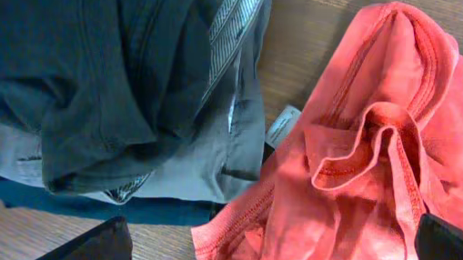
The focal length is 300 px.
If something struck the fabric @ (418,139) on its left as seen in the photo, would the fabric @ (418,139) move toward the edge or the middle of the frame?
Answer: the edge
On which side should I place a label so it sits over the fabric @ (418,139), right or left?
Answer: right
Assuming grippers parked at each side edge of the image and the closer one picks things up, will the right gripper pick up the dark garment @ (95,77)?
Answer: no
